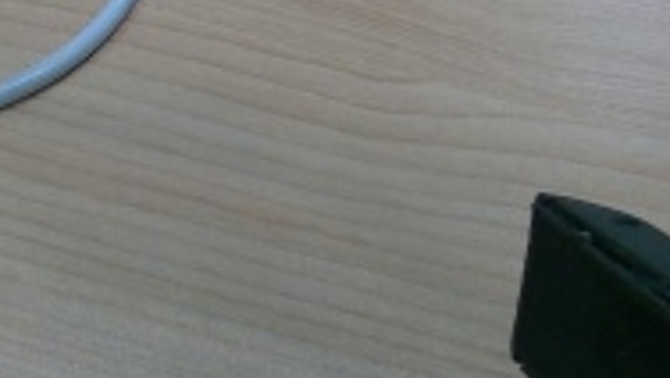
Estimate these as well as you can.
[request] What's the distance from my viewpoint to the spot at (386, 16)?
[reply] The estimated depth of the spot at (386, 16) from the camera is 20.8cm.
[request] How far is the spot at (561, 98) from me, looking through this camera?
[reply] The depth of the spot at (561, 98) is 20.0cm.
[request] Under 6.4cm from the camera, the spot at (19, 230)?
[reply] no
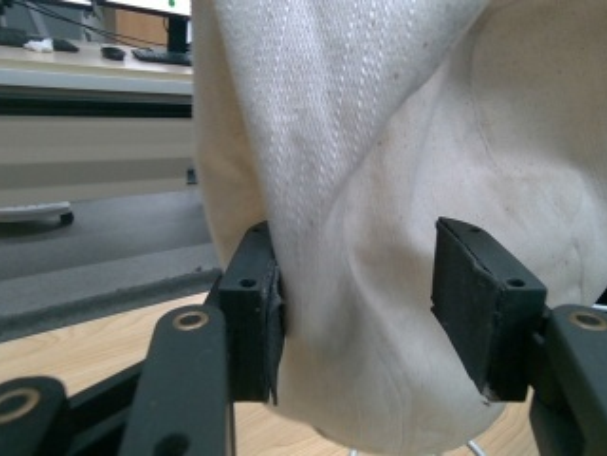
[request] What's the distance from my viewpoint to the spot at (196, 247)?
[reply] The estimated depth of the spot at (196, 247) from the camera is 185.4cm.
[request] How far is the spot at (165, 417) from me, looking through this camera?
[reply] The depth of the spot at (165, 417) is 5.1cm.
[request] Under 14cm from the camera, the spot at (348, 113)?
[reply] yes
